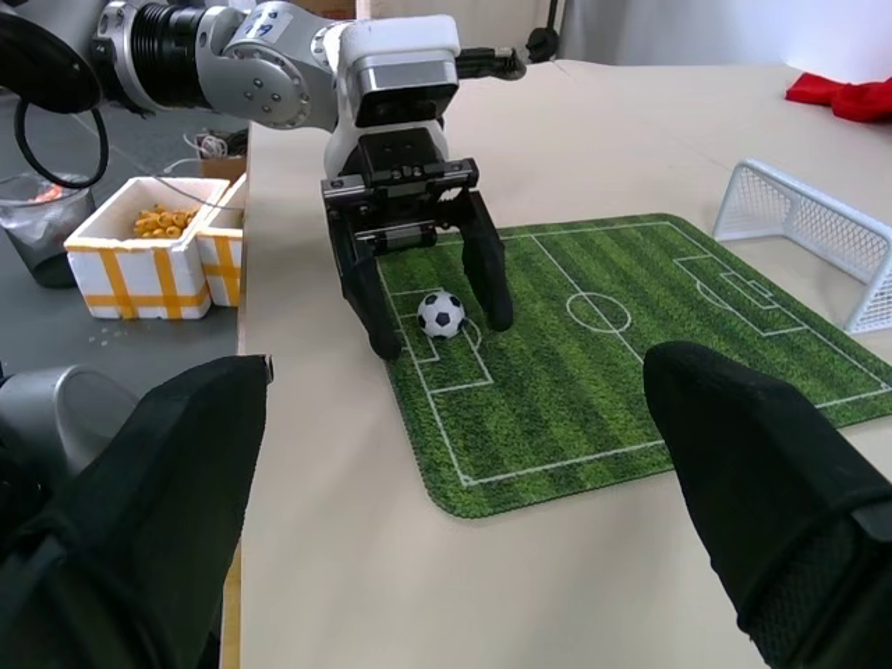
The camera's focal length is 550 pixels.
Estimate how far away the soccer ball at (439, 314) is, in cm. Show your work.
True size ≈ 2.3 cm
Edges: (424, 298), (457, 332)
Size in the image = √((457 - 424)² + (332 - 298)²) = 47 px
Depth = focal length · true size / size in the image = 550 · 2.3 / 47 = 26.9 cm
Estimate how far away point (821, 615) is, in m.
0.061
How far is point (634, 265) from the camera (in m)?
0.341
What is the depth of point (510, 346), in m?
0.271
